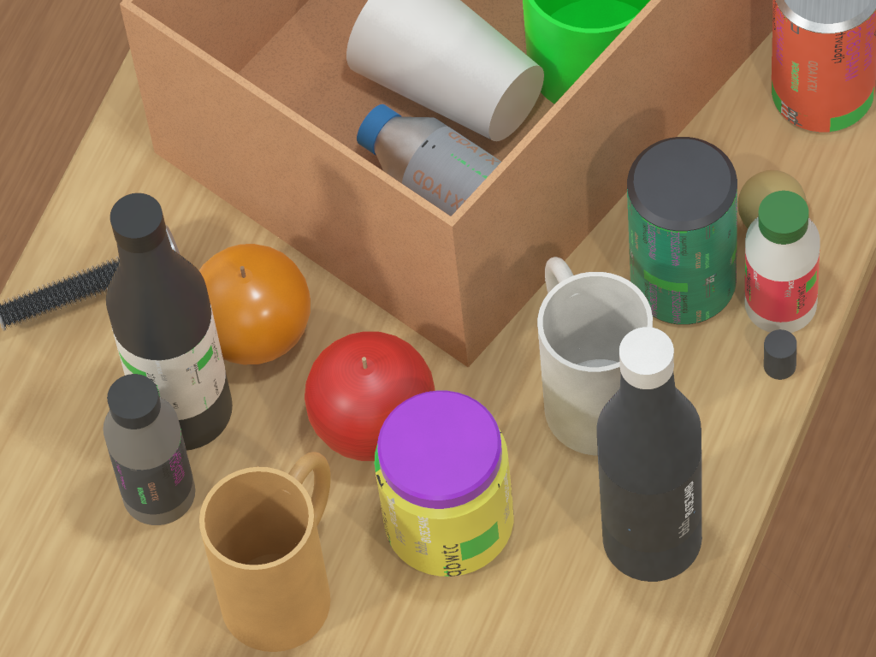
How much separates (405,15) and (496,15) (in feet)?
0.343

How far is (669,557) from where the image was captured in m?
2.314

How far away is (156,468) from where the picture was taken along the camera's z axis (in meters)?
2.316

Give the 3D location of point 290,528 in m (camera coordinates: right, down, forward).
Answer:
(-0.088, 0.119, 2.323)

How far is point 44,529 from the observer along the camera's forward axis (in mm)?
2382

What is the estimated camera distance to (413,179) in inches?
95.99

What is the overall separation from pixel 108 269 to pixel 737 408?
40.2 cm

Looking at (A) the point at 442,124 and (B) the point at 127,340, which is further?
(A) the point at 442,124

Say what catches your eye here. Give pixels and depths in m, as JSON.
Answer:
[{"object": "jar", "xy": [444, 483], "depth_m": 2.265}]

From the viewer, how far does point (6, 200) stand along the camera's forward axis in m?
3.441

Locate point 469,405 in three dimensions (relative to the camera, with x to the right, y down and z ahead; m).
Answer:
(0.018, 0.045, 2.289)

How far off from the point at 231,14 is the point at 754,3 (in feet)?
1.087

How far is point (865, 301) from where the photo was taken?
3.338 metres

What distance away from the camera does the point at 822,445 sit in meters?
3.273

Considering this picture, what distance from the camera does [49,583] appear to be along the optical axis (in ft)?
7.755

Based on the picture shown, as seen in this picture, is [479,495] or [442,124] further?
[442,124]
